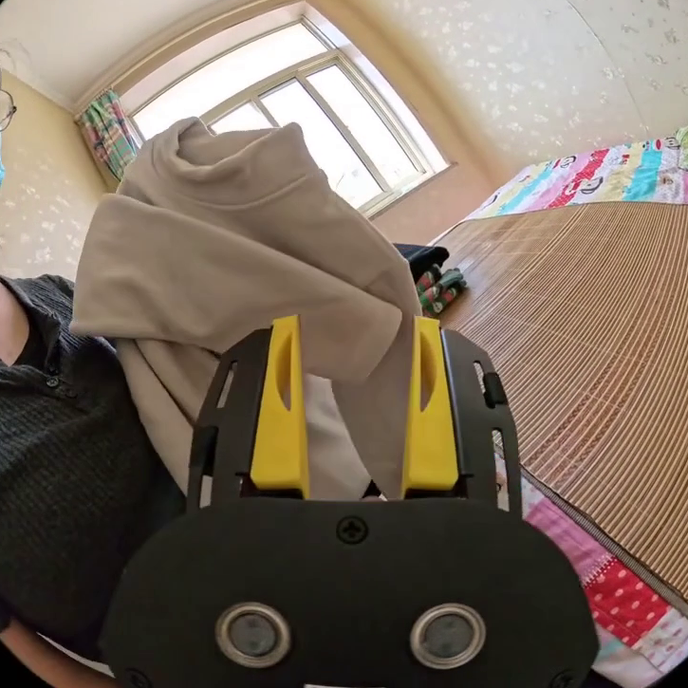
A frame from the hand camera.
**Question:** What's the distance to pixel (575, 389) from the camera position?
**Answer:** 0.293 m

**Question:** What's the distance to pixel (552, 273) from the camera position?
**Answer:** 0.498 m

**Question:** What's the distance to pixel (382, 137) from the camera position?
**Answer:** 1.713 m

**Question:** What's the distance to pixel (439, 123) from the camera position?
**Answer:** 1.513 m

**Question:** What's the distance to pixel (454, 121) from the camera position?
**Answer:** 1.501 m

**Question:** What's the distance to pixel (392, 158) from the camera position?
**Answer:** 1.763 m

